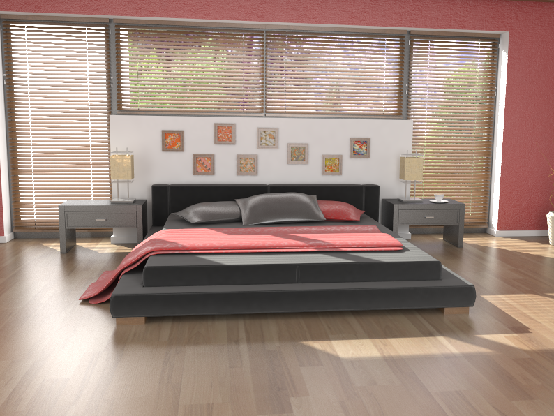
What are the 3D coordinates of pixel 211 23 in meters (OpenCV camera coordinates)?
(-0.63, -1.77, 6.00)

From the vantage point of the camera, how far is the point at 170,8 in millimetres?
5801

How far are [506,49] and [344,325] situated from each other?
3982 millimetres

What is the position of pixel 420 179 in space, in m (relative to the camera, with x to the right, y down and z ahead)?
(1.37, -0.28, 5.85)

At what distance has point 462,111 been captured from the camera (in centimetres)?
640

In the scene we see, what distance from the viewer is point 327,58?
619cm

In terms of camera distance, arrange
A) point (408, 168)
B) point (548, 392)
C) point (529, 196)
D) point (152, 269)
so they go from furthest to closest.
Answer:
point (529, 196), point (408, 168), point (152, 269), point (548, 392)

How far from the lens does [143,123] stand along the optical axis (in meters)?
5.83

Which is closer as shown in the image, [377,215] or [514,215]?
[377,215]

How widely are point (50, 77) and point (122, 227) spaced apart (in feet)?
5.48

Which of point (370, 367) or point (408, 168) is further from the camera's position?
point (408, 168)

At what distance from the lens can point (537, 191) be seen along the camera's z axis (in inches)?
252

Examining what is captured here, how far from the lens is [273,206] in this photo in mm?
5254

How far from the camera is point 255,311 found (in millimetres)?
3648

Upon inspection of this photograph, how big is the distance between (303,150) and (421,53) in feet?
5.36

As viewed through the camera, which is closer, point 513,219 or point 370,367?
point 370,367

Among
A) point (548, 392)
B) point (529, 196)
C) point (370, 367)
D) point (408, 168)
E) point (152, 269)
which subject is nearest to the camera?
point (548, 392)

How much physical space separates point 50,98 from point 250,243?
2977mm

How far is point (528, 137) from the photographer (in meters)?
6.32

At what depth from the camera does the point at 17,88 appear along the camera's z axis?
594 cm

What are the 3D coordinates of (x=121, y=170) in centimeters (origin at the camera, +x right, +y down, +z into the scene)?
(-138, -33, 557)

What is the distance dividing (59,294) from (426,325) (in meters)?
2.41

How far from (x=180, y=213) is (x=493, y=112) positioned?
3.46 m
